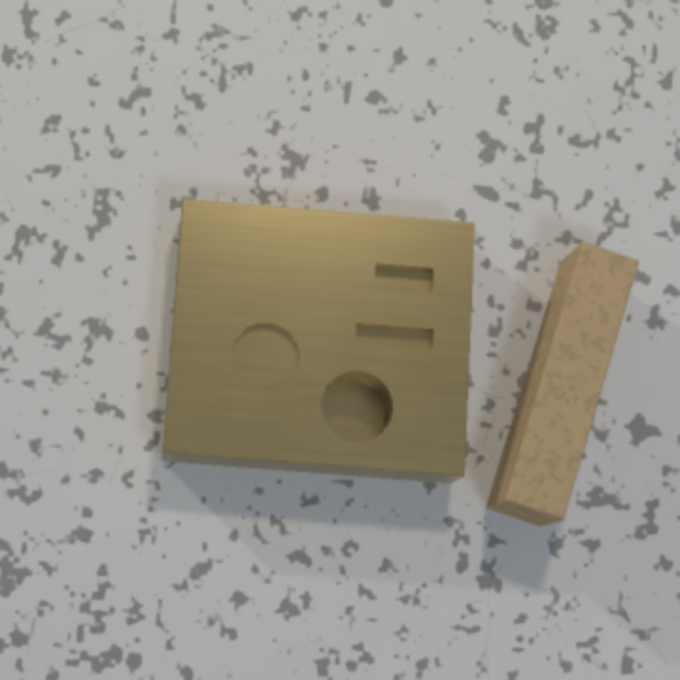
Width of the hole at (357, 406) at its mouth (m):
0.03
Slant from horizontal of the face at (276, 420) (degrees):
0
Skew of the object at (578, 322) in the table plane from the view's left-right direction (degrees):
72
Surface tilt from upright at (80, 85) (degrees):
90
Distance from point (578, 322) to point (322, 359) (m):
0.11
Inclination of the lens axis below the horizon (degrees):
77
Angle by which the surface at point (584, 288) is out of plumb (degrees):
90
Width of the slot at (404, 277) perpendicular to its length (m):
0.01
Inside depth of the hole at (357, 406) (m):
0.02
